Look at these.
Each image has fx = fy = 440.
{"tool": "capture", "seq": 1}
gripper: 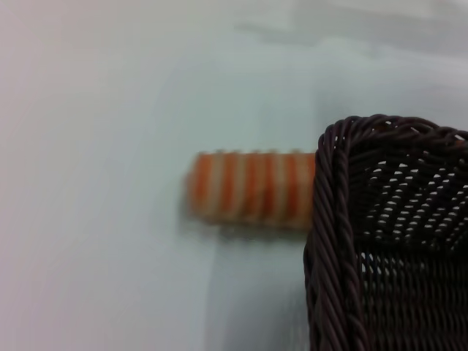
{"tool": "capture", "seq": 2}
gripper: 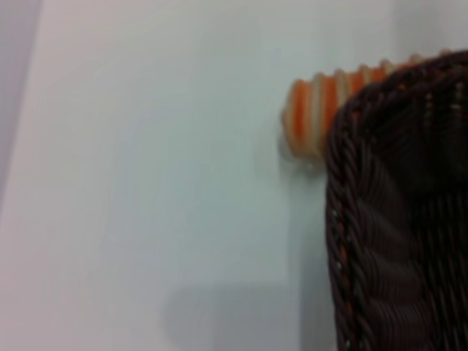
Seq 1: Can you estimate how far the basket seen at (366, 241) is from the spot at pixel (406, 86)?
181 millimetres

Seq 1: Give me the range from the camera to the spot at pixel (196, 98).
398 millimetres

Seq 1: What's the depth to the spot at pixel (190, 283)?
309 millimetres

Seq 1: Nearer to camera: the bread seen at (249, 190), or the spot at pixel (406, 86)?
the bread seen at (249, 190)

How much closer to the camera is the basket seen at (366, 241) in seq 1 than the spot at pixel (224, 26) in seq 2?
56 millimetres

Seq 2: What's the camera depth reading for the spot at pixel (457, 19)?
333 millimetres

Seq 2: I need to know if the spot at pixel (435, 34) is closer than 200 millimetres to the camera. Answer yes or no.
no

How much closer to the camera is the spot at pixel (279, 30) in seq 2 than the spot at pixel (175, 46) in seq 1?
67 millimetres

